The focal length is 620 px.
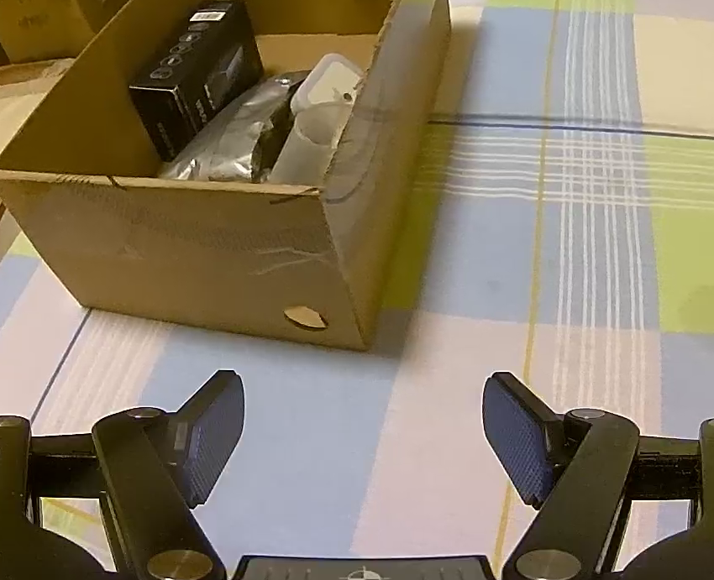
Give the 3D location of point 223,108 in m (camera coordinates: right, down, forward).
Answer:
(-0.105, -0.140, 0.469)

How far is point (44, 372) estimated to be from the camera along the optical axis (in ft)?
1.273

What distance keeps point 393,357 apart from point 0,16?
1310 mm

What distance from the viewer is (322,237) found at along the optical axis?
280mm

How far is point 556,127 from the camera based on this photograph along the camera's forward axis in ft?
1.466

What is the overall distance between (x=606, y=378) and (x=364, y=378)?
134 millimetres

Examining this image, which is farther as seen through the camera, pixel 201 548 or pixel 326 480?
pixel 326 480

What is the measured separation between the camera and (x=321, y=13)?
1.808ft

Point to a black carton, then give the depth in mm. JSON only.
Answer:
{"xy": [189, 86], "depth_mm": 435}

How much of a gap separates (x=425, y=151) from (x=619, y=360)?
213 mm

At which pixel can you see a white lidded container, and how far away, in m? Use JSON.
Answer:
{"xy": [328, 82], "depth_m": 0.438}

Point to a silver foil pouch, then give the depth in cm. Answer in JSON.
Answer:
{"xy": [230, 150], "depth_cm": 39.4}

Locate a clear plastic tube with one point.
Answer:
(310,150)

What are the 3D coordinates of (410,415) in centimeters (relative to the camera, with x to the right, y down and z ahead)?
(2.8, 6.8, 33.3)

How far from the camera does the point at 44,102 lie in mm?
355

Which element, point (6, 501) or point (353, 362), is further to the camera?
point (353, 362)

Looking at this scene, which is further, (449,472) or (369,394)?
(369,394)

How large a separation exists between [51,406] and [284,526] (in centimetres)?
17.8

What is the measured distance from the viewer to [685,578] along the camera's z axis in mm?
53

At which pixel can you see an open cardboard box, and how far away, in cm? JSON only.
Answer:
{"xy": [205, 232], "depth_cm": 30.0}

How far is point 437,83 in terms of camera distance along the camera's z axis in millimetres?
483

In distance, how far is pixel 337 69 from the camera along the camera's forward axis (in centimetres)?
44.5
